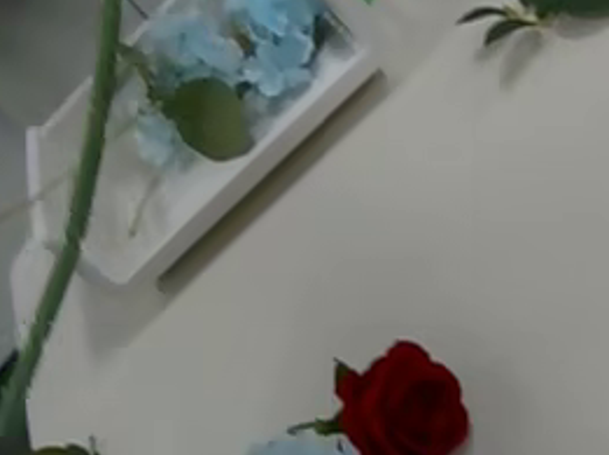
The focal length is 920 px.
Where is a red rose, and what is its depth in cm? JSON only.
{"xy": [407, 414], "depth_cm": 53.4}
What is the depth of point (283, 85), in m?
0.906
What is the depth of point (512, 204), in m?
0.656
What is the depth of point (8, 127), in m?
2.439
